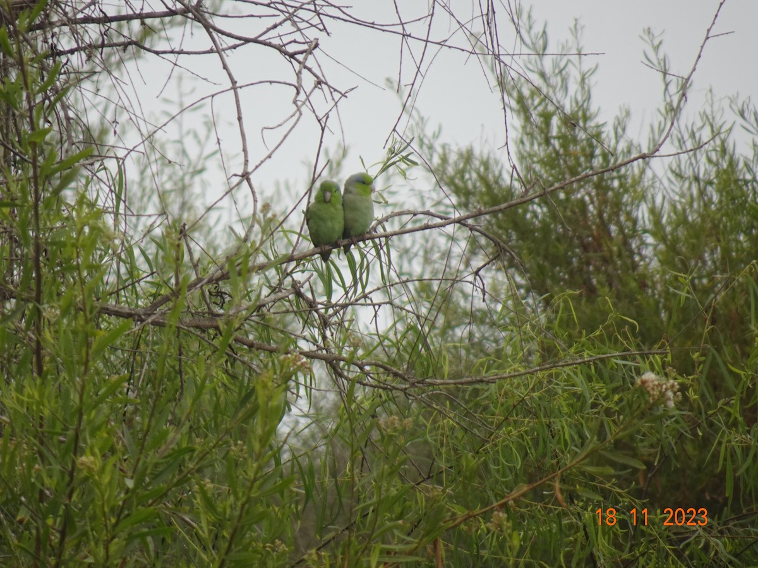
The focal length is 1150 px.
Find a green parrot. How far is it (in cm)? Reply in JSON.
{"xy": [325, 216], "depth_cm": 146.2}
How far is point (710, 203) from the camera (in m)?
1.741
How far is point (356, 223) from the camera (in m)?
1.493
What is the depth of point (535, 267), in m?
1.823
